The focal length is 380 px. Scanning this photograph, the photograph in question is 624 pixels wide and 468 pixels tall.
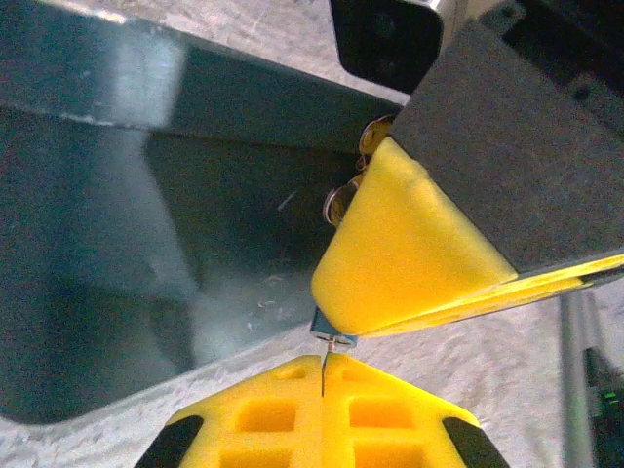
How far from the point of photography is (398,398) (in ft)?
0.229

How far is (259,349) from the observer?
180mm

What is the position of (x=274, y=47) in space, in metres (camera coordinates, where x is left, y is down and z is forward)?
(0.043, -0.226, 0.461)

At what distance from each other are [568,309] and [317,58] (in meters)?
0.481

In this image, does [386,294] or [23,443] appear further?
[23,443]

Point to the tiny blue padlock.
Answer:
[332, 332]

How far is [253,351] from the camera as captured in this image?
17.8 centimetres

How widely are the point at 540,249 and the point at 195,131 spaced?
0.061 metres

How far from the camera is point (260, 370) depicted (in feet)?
0.570

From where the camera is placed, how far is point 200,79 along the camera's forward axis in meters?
0.065

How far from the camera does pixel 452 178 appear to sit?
60 millimetres

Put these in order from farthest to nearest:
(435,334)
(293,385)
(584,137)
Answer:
(435,334) → (293,385) → (584,137)

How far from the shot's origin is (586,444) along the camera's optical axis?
0.301 meters

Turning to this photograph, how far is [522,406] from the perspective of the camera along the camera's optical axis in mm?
289

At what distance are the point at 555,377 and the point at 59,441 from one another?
1.299 feet

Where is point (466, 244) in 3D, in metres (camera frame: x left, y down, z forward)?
(-0.025, 0.002, 0.060)

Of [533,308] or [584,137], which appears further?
[533,308]
